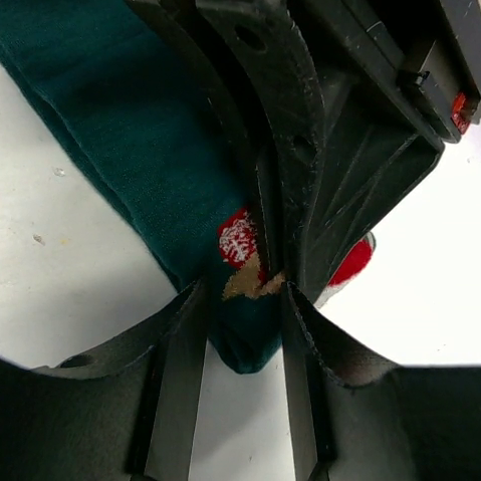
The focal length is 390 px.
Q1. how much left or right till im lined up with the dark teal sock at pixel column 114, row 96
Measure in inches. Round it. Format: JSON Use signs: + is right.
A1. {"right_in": -2}

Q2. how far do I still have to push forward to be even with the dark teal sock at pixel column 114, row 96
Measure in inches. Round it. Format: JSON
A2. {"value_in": 2}

